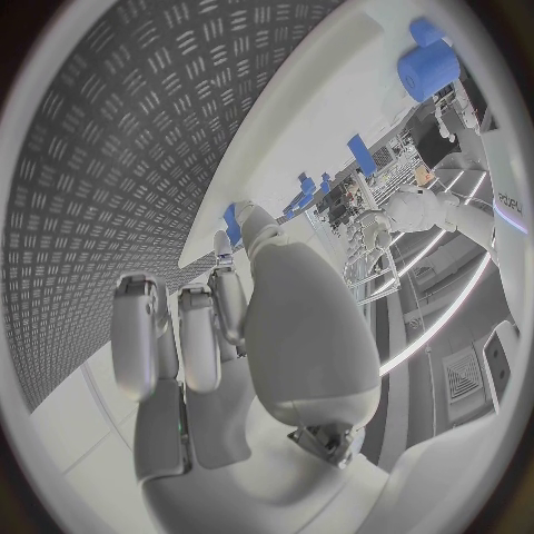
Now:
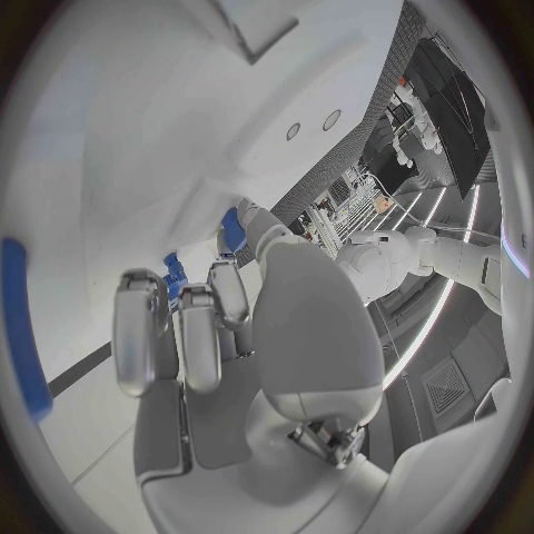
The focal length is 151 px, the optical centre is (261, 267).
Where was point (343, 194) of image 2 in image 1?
[383, 159]
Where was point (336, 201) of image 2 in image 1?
[377, 166]
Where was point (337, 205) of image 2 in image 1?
[377, 170]
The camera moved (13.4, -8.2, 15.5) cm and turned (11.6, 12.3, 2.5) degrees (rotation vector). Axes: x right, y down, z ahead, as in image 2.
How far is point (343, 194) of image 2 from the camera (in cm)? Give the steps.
Match in image 1: (383, 159)
Lens distortion: too large to triangulate
Depth by eye: about 257.6 cm
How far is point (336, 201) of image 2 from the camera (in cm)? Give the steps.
Match in image 1: (377, 166)
Lens distortion: too large to triangulate
Depth by eye: about 265.8 cm
